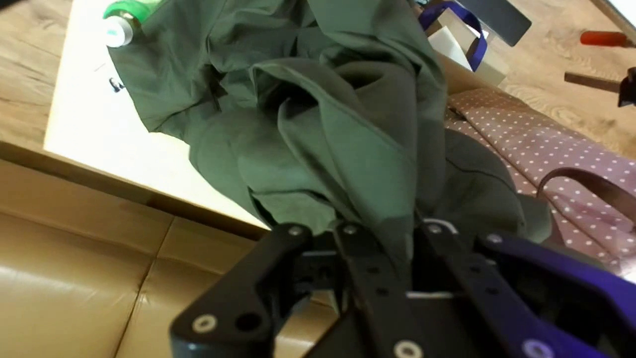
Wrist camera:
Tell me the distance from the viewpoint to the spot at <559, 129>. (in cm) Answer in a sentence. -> I'd estimate 53.2 cm.
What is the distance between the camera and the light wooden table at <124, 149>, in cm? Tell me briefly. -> Close to 70.4 cm.
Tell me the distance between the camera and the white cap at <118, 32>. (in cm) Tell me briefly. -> About 42.7 cm.
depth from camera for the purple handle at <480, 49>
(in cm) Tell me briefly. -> 90.2 cm.
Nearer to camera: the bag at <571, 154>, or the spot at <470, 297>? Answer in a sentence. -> The spot at <470, 297> is nearer the lens.
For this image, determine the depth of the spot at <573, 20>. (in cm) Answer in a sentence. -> I'd say 109.2 cm.
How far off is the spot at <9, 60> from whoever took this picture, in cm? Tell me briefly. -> Roughly 105.6 cm.
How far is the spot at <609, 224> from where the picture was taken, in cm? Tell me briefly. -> 40.0 cm from the camera.
